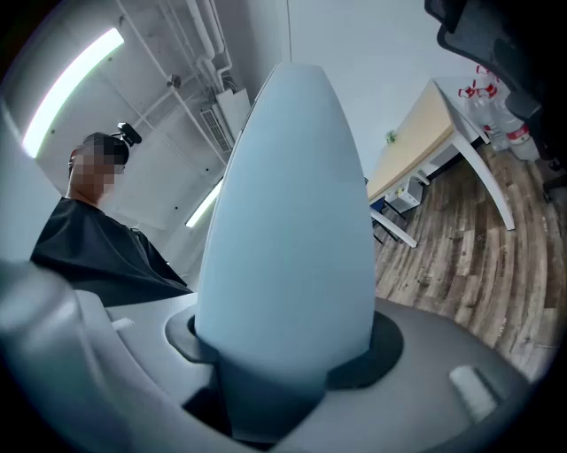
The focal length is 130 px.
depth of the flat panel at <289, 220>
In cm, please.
It's 6.8 cm away.
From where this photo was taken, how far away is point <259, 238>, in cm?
6.5 cm.
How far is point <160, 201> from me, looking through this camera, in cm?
Its depth is about 233.3 cm.
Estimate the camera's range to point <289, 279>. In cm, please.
It's 6.1 cm away.
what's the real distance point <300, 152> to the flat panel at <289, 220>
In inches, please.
They're about 1.8 in apart.
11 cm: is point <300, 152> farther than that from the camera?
No
